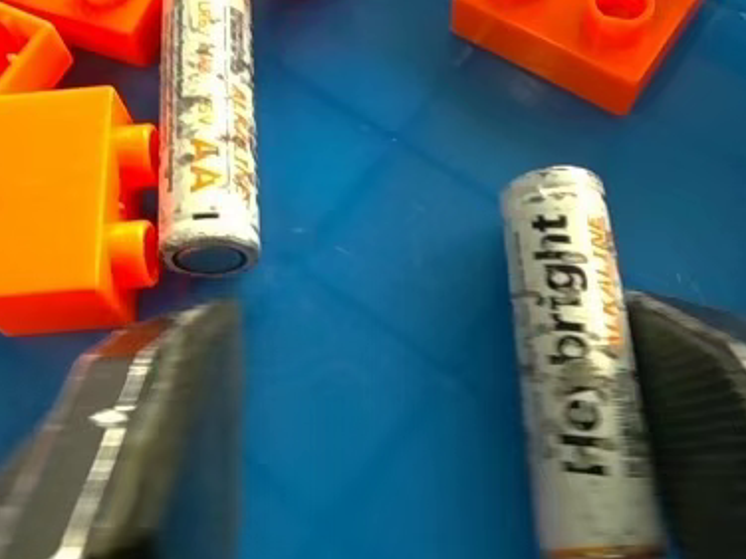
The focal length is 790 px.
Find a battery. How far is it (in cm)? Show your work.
Pixel: (598, 520)
Edges: (520, 379), (634, 360)
Apparent size = sqrt((634 - 520)**2 + (379 - 360)**2) = 116 px
Real size ~ 1.3 cm
Depth = focal length * real size / apparent size = 790 * 1.3 / 116 = 8.9 cm
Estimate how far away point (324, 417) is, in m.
0.102
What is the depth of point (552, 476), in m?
0.088
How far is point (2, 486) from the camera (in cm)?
6.5
